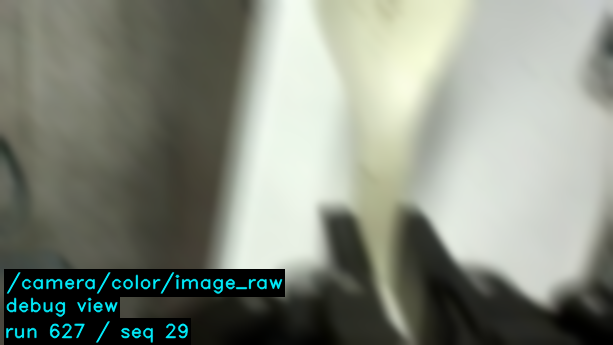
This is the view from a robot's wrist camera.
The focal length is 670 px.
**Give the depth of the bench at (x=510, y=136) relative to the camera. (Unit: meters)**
approx. 0.232 meters

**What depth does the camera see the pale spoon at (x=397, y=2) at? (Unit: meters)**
approx. 0.158 meters

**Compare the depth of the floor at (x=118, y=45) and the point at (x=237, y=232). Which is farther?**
the floor at (x=118, y=45)

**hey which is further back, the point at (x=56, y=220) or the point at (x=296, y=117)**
the point at (x=56, y=220)

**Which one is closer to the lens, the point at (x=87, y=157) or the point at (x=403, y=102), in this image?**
the point at (x=403, y=102)

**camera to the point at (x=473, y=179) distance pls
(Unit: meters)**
approx. 0.238 meters

